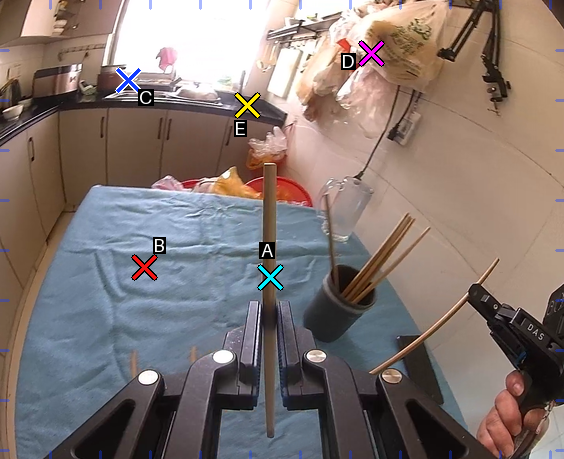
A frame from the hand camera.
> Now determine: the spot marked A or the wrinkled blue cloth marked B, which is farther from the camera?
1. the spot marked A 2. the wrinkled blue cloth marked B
2. the wrinkled blue cloth marked B
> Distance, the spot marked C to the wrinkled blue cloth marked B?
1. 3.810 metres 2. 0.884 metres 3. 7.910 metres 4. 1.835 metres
4. 1.835 metres
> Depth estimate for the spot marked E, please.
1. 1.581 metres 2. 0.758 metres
1. 1.581 metres
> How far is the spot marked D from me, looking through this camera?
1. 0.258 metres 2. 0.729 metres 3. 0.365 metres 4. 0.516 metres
4. 0.516 metres
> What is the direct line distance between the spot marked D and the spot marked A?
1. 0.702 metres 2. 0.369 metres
1. 0.702 metres
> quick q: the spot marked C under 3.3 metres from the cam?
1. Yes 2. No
1. Yes
